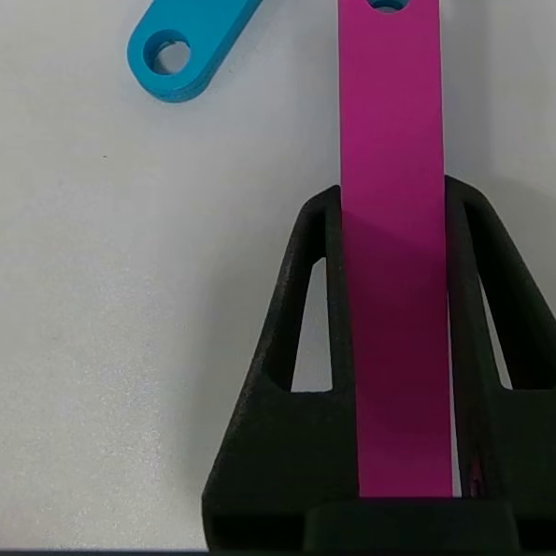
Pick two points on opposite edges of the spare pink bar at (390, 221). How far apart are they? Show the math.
Actual size: about 2.0 cm
Edges: (341, 223), (444, 219)
Size in pixels = sqrt((444 - 341)^2 + (223 - 219)^2) = 103 px
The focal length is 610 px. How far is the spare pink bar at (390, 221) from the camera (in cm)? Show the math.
Distance from the camera = focal length * actual size / size in pixels = 610 * 2.0 / 103 = 11.8 cm
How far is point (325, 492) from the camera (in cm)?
7.1
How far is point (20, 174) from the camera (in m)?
0.136
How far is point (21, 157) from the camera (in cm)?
13.6
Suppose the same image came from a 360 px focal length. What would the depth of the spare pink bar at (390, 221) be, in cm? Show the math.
Distance from the camera = focal length * actual size / size in pixels = 360 * 2.0 / 103 = 7.0 cm
